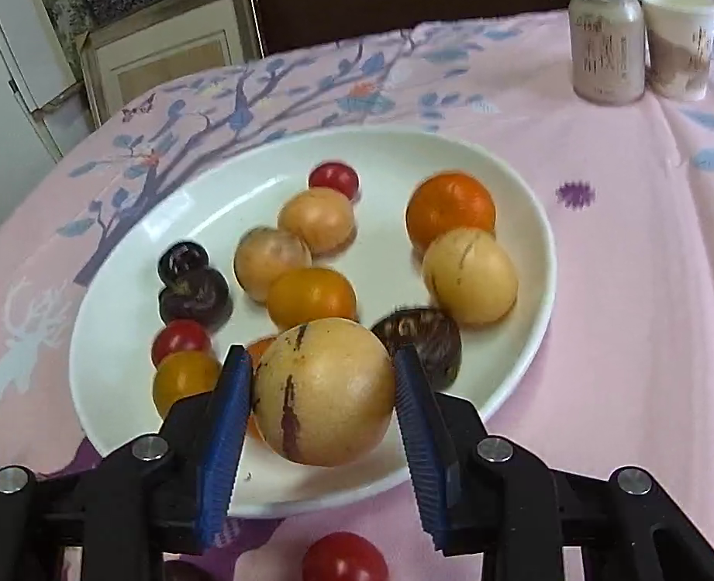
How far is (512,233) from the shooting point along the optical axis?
0.225 m

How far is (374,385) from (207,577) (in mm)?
112

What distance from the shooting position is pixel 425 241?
227 millimetres

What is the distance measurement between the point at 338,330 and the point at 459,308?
3.25 inches

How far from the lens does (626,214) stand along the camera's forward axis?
9.64 inches

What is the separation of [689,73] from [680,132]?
0.064 m

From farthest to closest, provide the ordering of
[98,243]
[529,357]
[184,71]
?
1. [184,71]
2. [98,243]
3. [529,357]

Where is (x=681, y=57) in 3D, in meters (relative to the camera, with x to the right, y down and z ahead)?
(0.262, -0.173, 0.279)

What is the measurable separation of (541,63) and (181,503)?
0.457 meters

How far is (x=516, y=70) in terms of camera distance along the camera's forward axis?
39.5cm

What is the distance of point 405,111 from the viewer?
1.261 ft

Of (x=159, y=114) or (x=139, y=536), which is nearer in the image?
(x=139, y=536)

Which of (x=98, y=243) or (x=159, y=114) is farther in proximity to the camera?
(x=159, y=114)

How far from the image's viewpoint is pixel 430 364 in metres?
0.183

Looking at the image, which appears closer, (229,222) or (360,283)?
(360,283)

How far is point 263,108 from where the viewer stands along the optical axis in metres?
0.458

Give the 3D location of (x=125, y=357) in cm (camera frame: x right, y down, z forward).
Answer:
(-12.8, 4.0, 24.4)

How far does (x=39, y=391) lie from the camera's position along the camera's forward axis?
258 millimetres

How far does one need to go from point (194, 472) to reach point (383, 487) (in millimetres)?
85

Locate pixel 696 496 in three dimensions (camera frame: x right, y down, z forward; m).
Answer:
(0.129, 0.082, 0.135)

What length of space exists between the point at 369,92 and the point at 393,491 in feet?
1.199

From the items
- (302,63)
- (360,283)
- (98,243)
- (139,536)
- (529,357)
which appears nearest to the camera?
(139,536)

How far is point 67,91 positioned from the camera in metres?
1.226
